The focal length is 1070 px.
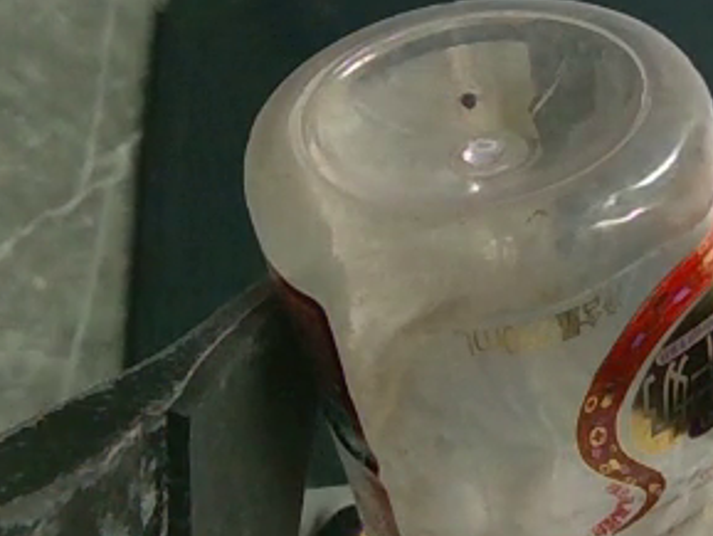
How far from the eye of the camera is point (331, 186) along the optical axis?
12.5cm

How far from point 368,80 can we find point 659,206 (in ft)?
0.149

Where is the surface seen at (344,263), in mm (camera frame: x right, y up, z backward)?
(-1, 1, -121)

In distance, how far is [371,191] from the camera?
124 mm

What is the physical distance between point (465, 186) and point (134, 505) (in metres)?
0.053

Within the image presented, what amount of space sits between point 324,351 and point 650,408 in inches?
1.53

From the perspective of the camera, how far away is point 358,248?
12.0 centimetres

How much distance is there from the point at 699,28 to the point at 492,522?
0.401 meters

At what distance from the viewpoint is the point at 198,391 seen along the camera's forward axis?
10.5cm

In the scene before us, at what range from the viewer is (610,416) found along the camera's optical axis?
0.123 meters

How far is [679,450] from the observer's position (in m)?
0.130

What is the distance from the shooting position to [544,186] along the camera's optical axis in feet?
0.381

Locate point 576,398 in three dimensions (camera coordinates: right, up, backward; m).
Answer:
(0.025, -0.015, -0.121)

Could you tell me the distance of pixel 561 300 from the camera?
113 millimetres

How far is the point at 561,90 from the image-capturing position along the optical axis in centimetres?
13.1

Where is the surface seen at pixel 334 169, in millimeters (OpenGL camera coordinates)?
(-2, 12, -128)
